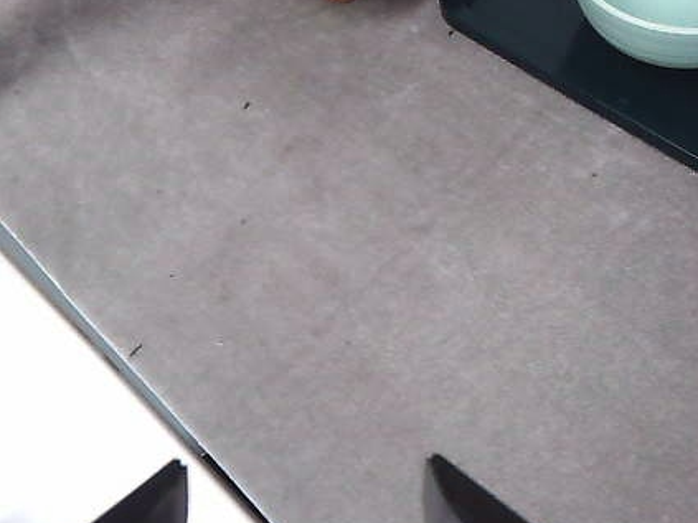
Between the spot at (193, 86) and the grey table seen at (421, 291), the nearer to the camera turns out to be the grey table seen at (421, 291).
A string stretched from the spot at (622, 81) to the grey table seen at (421, 291) would measure 14 cm.
From where the picture was taken, the spot at (256, 452) is about 35 cm away.
The spot at (256, 452) and the spot at (626, 43) are 26 cm apart.
As the crow flies, the spot at (695, 475) to the spot at (603, 421) is 4 cm.
The depth at the spot at (205, 182) is 43 cm.
The estimated distance from the spot at (193, 86) to the spot at (205, 182) is 7 cm.
